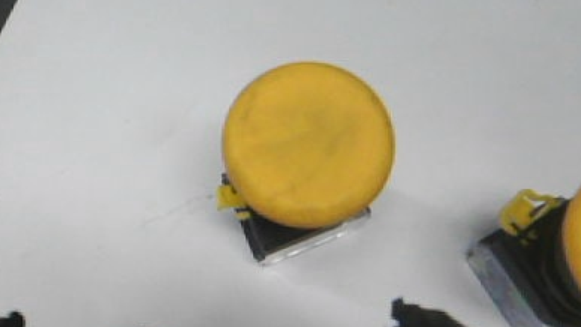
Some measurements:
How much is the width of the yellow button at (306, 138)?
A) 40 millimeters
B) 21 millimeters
A) 40 millimeters
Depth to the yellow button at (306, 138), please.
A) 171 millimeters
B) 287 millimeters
A) 171 millimeters
